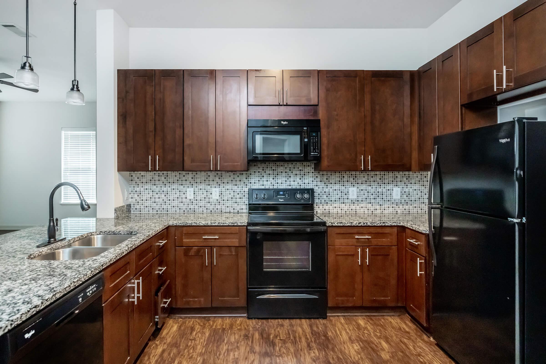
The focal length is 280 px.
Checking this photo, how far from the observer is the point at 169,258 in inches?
98.0

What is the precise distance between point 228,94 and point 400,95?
173 cm

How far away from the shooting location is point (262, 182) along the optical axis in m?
3.05

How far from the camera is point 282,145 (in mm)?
2727

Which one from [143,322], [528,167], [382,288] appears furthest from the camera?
[382,288]

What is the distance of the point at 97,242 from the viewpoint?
1.98 m

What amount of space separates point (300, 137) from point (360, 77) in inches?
34.0

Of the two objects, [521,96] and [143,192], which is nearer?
[521,96]

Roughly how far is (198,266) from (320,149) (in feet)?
5.21

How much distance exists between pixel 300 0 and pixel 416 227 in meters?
2.28

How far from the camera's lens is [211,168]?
2.77 m

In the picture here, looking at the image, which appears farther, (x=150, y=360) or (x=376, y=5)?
(x=376, y=5)

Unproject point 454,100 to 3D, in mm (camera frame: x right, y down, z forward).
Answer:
(1492, -670, 2275)

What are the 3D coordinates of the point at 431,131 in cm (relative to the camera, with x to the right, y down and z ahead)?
(147, -47, 257)

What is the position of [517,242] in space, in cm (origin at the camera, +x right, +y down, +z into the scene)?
(123, 31, 139)

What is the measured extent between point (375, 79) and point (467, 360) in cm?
239

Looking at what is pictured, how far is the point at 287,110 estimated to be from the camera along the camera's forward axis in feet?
9.10

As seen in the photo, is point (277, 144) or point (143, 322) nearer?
point (143, 322)

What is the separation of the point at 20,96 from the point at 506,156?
7570mm

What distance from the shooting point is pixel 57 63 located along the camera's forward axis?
3.99 meters

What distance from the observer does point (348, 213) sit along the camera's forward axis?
3072 millimetres

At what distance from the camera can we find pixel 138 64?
3.05 meters

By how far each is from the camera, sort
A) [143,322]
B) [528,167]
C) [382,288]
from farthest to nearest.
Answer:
[382,288], [143,322], [528,167]
